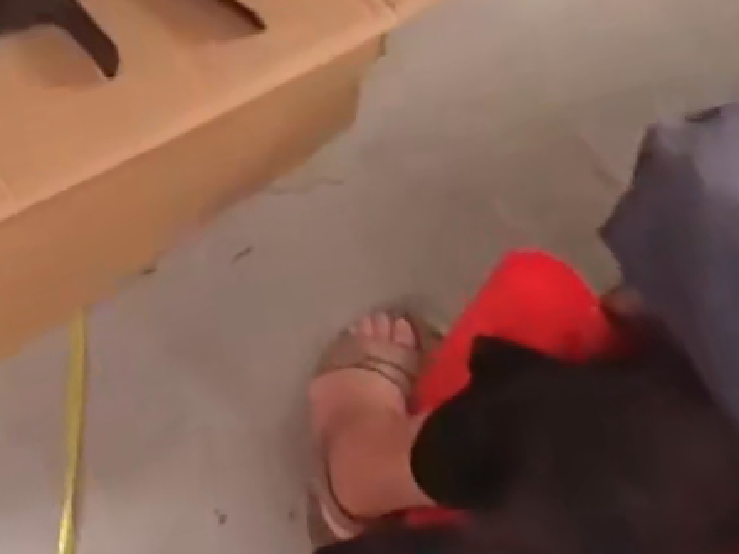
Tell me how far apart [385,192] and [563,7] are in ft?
1.243

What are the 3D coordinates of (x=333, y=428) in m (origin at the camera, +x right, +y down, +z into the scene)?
(-0.033, 0.132, 0.860)

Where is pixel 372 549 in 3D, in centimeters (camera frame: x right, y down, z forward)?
(0.0, 15.9, 58.5)

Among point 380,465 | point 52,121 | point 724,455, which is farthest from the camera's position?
point 380,465

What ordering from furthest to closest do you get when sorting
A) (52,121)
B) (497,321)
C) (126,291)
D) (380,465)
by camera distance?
(126,291)
(380,465)
(497,321)
(52,121)

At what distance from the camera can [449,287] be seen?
0.950 m

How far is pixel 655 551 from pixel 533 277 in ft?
0.617

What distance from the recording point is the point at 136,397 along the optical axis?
0.888 m

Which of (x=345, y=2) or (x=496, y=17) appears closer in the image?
(x=345, y=2)

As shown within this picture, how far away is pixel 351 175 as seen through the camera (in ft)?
3.466

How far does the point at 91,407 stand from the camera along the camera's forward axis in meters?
0.881

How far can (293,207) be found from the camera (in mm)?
994

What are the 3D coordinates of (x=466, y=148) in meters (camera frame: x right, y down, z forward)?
(0.104, -0.142, 1.070)

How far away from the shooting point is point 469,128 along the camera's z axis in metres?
1.110

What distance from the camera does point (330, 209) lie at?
997mm

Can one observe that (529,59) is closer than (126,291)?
No

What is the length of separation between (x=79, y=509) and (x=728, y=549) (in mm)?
531

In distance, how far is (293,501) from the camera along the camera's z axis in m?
0.887

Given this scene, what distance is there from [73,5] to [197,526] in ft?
1.617

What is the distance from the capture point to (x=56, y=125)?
547 mm

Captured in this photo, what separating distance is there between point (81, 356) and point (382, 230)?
321mm

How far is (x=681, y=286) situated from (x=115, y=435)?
21.90 inches

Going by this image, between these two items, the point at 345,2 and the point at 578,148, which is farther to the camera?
the point at 578,148
